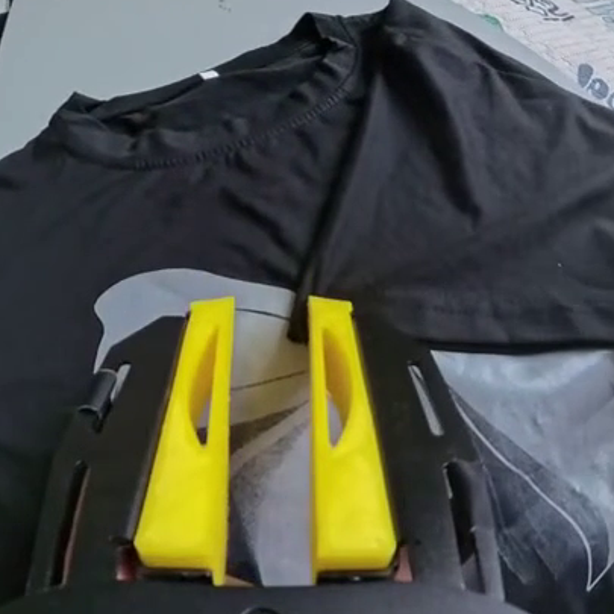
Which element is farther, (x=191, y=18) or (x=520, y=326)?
(x=191, y=18)

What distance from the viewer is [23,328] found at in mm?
262

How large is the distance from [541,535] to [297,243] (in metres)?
0.222

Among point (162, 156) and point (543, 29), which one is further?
point (543, 29)

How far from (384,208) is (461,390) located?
0.420 feet

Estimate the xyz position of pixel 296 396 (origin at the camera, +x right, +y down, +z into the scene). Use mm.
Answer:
(-5, 49, 233)

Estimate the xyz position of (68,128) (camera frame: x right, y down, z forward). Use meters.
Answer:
(-0.218, -0.166, 0.335)

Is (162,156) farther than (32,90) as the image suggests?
No

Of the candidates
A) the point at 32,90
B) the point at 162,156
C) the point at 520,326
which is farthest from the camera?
the point at 32,90

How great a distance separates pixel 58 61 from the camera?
45.6 cm

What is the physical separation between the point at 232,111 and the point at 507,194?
0.230 meters

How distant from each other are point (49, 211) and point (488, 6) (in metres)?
0.574

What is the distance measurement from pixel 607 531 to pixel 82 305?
35.1 centimetres

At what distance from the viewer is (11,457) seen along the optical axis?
22.0 centimetres

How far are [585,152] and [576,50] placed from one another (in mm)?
253

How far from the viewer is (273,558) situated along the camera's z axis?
197 mm

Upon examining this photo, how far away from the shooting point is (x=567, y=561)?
0.176 metres

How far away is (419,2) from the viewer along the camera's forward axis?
44.5 centimetres

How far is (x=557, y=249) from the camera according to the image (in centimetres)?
25.3

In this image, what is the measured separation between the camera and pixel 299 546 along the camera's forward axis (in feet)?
0.655

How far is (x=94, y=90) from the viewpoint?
1.324 ft

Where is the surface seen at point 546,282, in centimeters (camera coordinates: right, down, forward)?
(14.9, -1.4, 24.2)

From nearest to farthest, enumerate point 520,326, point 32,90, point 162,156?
1. point 520,326
2. point 162,156
3. point 32,90
